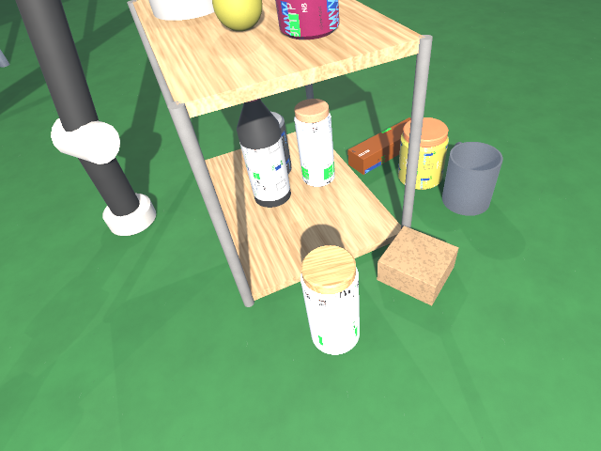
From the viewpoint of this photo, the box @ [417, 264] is 0.55m away.
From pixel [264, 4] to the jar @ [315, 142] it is 0.21m.
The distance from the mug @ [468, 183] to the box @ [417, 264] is 0.17m.
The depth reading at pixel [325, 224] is 0.66m.
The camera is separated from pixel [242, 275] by 0.54m.
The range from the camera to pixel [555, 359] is 0.47m.
